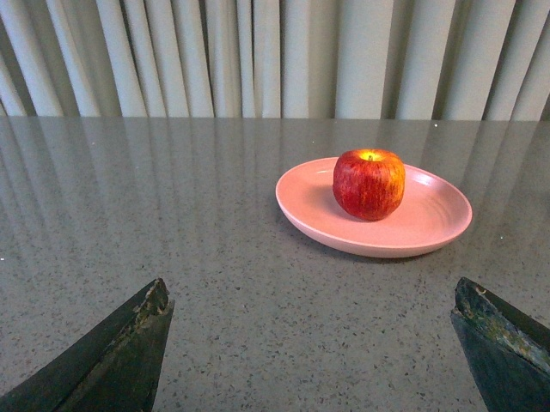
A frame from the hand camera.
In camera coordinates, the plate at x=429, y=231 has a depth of 13.0 in.
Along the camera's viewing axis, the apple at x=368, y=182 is 12.4 in out.
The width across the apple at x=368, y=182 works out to 2.7 in.
